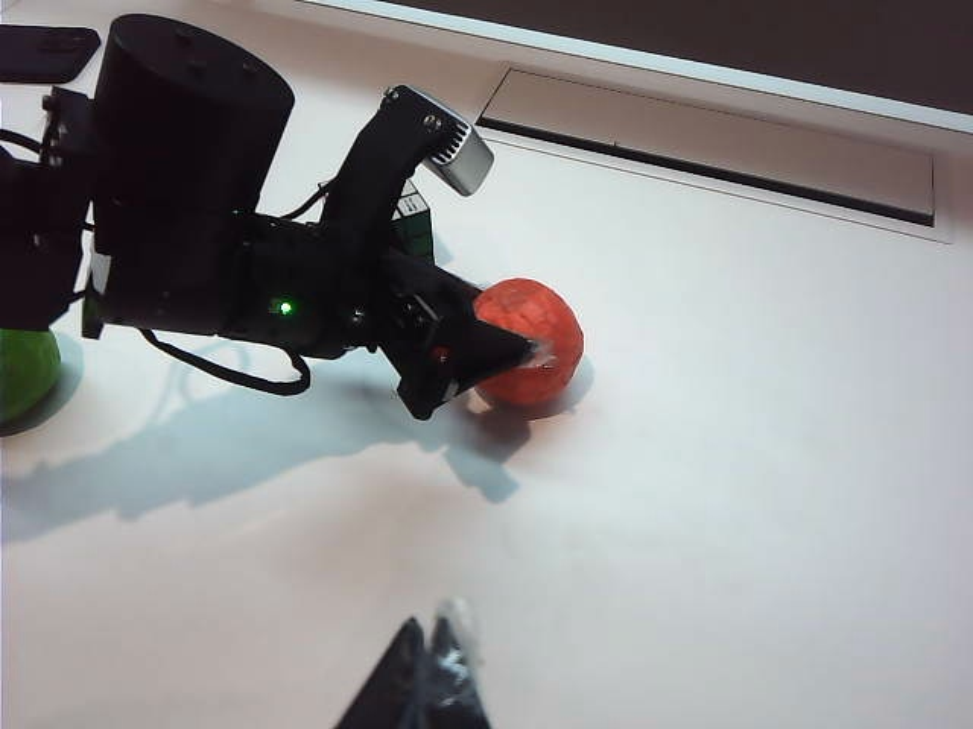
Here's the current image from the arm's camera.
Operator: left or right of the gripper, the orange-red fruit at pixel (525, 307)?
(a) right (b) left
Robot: (a)
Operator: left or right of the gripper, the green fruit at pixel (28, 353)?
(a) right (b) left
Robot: (b)
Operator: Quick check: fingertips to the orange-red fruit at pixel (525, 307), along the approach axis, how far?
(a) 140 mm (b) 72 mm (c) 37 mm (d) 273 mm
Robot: (d)
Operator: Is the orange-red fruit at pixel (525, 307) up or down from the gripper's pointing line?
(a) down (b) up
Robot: (a)
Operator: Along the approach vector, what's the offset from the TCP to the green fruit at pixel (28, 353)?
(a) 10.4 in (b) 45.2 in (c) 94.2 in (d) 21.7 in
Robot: (a)
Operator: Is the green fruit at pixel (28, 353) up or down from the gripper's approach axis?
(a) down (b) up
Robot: (a)
